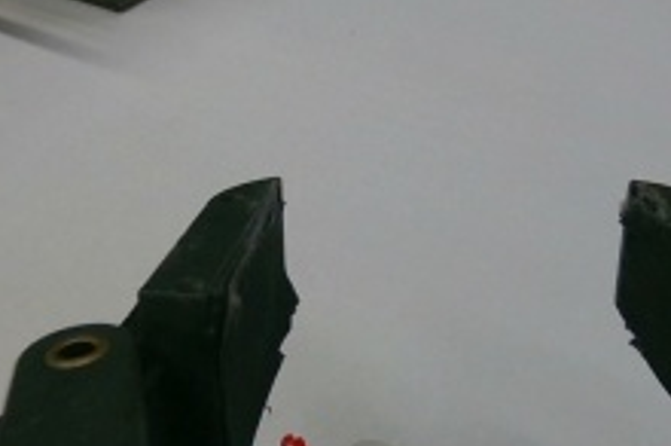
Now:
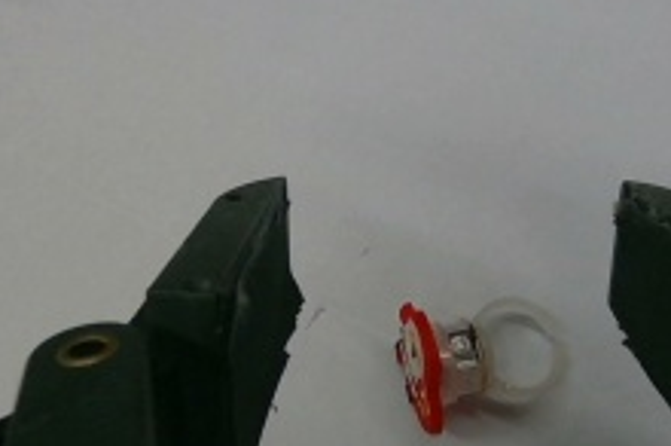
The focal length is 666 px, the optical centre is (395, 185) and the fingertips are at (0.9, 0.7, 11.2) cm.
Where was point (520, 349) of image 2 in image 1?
out of view
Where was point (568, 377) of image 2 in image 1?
out of view
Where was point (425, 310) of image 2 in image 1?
[305, 439]
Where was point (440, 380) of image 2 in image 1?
out of view
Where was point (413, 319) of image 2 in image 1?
out of view
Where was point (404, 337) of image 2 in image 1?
out of view
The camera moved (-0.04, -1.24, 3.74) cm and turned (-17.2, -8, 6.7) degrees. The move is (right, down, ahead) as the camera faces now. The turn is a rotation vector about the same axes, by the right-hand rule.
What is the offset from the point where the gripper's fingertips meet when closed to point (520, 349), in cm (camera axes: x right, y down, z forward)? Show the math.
Match in image 1: out of view, so can't triangulate
Depth ≈ 13.8 cm
Right of the camera = (x - centre x) · depth / focal length = (520 - 395) · 13.8 / 666 = 2.6 cm
Down from the camera = (y - centre y) · depth / focal length = (349 - 185) · 13.8 / 666 = 3.4 cm
From the fingertips = (right, down, depth) - fingertips = (2.6, 3.4, 13.8) - (0.9, 0.7, 11.2) = (1.7, 2.7, 2.6) cm
Is that point where the fingertips would close? no
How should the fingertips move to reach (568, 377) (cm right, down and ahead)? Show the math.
Match in image 1: out of view, so can't triangulate
Depth ≈ 13.3 cm
Right of the camera = (x - centre x) · depth / focal length = (568 - 395) · 13.3 / 666 = 3.5 cm
Down from the camera = (y - centre y) · depth / focal length = (377 - 185) · 13.3 / 666 = 3.8 cm
From the fingertips = (right, down, depth) - fingertips = (3.5, 3.8, 13.3) - (0.9, 0.7, 11.2) = (2.6, 3.1, 2.1) cm
Is that point where the fingertips would close? no
